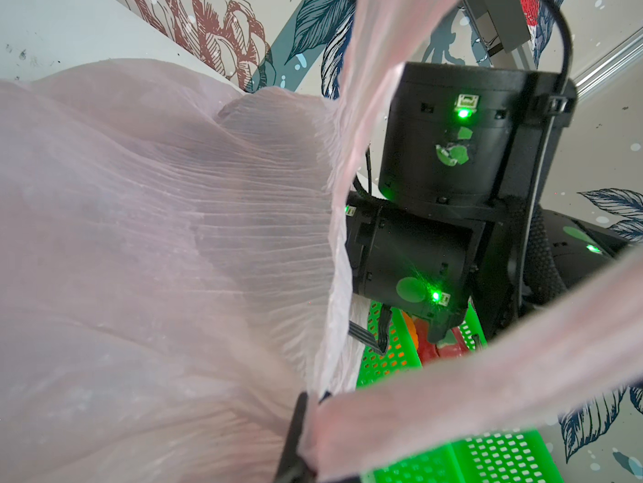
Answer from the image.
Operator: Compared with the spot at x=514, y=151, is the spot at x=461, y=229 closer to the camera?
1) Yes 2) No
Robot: 2)
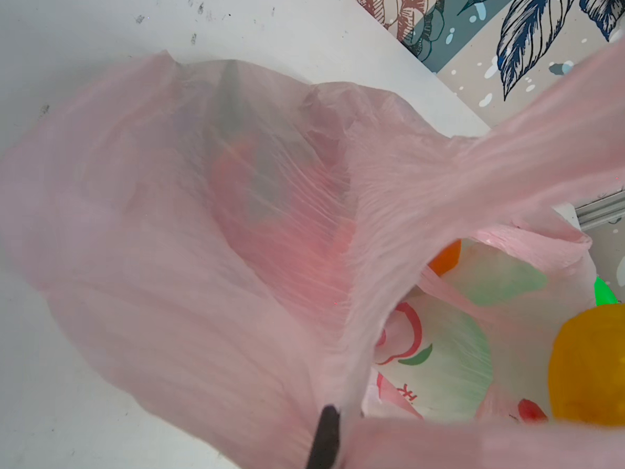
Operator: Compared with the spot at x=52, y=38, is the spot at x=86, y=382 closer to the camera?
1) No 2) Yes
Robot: 2)
